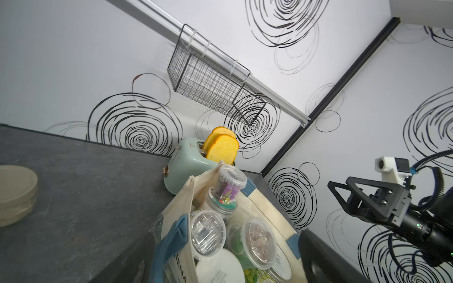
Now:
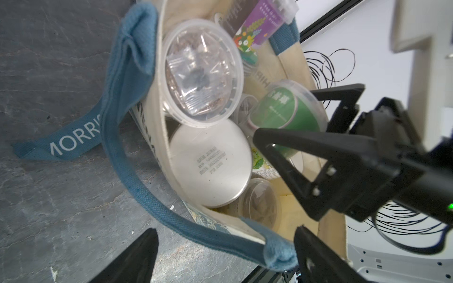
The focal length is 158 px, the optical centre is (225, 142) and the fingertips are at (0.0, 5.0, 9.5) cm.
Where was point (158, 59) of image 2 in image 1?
[189, 233]
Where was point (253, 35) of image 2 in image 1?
[229, 197]
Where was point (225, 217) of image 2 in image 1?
out of view
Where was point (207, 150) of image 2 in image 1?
[215, 274]
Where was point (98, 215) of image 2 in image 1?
out of view
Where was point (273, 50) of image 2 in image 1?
[244, 195]
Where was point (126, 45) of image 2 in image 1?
[176, 231]
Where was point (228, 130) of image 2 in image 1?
[225, 256]
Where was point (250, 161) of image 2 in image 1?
[244, 276]
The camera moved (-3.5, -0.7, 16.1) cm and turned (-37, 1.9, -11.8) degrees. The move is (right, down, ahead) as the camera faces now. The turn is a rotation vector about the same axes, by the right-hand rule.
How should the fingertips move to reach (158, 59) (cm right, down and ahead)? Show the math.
Same point in image 1: (189, 233)
Lens distortion: small, but non-square pixels can throw off triangulation
Estimated depth ≈ 7.9 cm
Right of the camera ≈ -3.3 cm
Down from the camera ≈ -3.9 cm
From the fingertips = (right, down, depth) − fingertips = (-3.3, -3.9, 7.9) − (0.0, 5.0, 9.5) = (-3.3, -8.9, -1.6) cm
Is that point where the fingertips would close? no
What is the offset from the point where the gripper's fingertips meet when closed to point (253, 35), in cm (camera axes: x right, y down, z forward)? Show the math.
Same point in image 1: (229, 197)
Lens distortion: small, but non-square pixels can throw off triangulation
Estimated depth ≈ 18.1 cm
Right of the camera ≈ 3.3 cm
Down from the camera ≈ -11.5 cm
From the fingertips = (right, down, depth) − fingertips = (3.3, -11.5, 18.1) − (0.0, 5.0, 9.5) = (3.3, -16.5, 8.6) cm
Is that point where the fingertips would close? no
